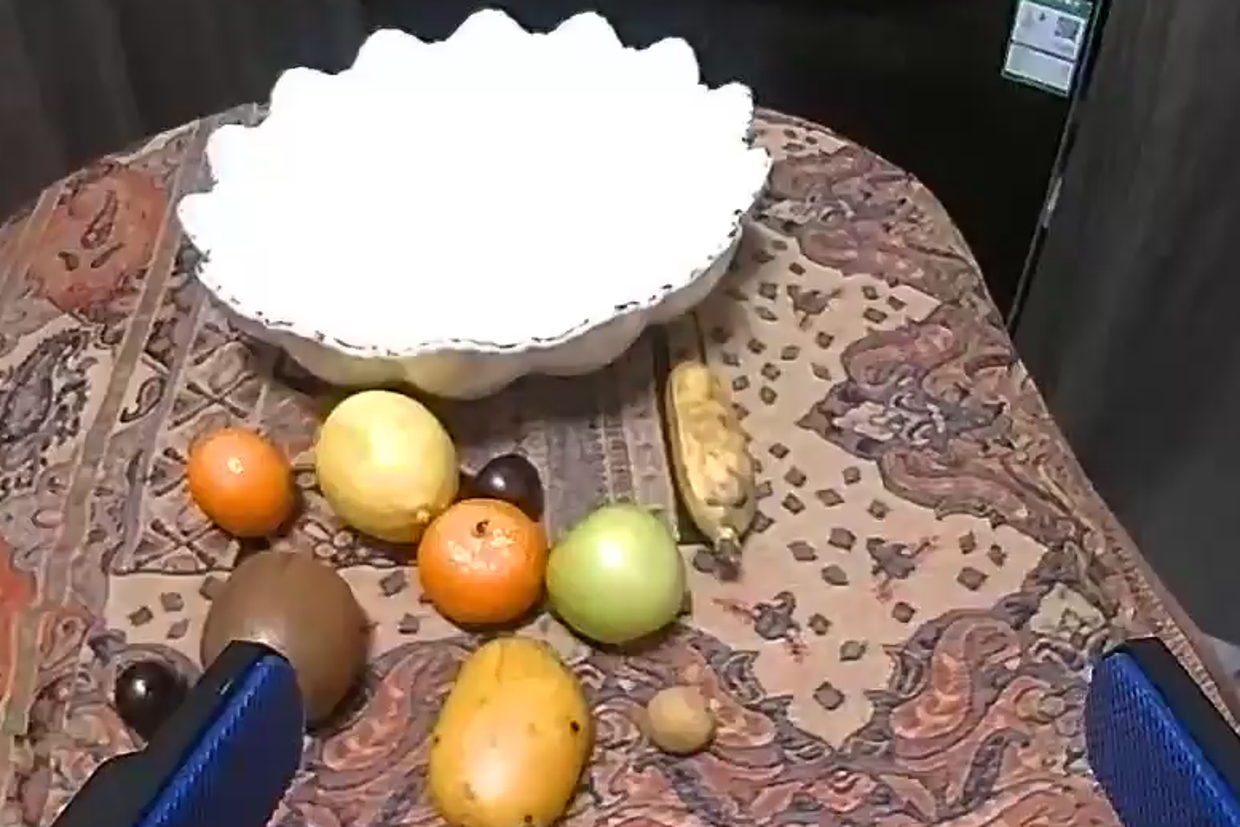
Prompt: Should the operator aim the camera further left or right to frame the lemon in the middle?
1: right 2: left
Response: 2: left

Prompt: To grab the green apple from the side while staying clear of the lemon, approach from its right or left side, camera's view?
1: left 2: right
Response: 2: right

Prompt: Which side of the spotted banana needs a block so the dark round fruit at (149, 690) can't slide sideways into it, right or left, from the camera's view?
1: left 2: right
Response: 1: left

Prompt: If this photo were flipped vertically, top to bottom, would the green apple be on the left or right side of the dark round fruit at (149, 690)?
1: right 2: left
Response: 1: right

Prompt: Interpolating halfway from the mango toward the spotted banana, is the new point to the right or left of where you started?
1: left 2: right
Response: 2: right

